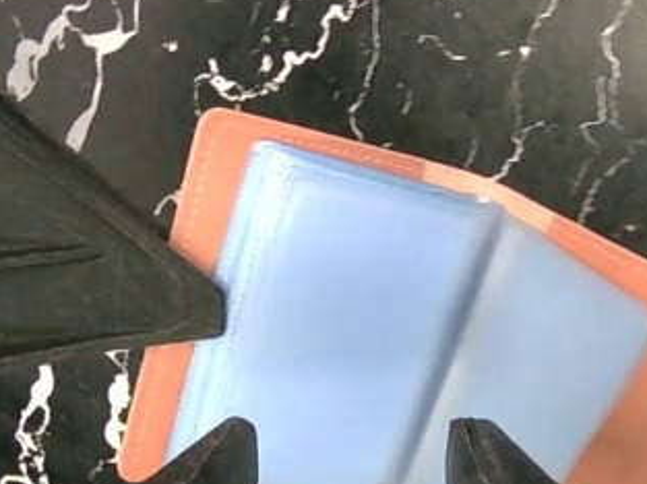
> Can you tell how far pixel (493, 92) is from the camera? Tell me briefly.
Pixel (493, 92) sits about 21.6 cm away.
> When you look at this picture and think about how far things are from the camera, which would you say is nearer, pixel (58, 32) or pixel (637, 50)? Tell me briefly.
Pixel (637, 50) is nearer the lens.
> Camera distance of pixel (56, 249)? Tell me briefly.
Estimated at 18.2 cm.
